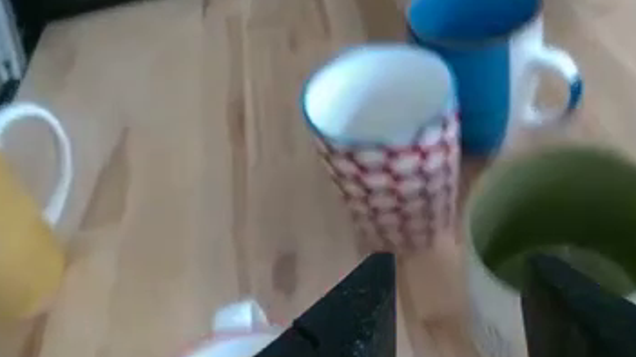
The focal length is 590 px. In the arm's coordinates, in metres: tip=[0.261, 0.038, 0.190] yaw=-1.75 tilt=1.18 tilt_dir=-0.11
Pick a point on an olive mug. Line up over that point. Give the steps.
Olive mug: at (569, 240)
Where the gripper would land: below the picture
Error right in the picture ≈ 0.054 m
Error up in the picture ≈ 0.152 m
Picture right, in the arm's axes = (cos(yaw), sin(yaw)) = (cos(-1.75), sin(-1.75)) = (-0.178, -0.984)
Picture up, in the arm's axes = (-sin(yaw), cos(yaw)) = (0.984, -0.178)
Move = error right · picture right + error up · picture up = 0.054 · (-0.178, -0.984) + 0.152 · (0.984, -0.178) = (0.140, -0.080) m
New position = tip + move = (0.261, 0.038) + (0.140, -0.080) = (0.401, -0.042) m
Length of the move = √(0.140² + (-0.080)²) = 0.161 m
Lined up already (within 0.02 m)? 0.161 ≥ 0.02, so no
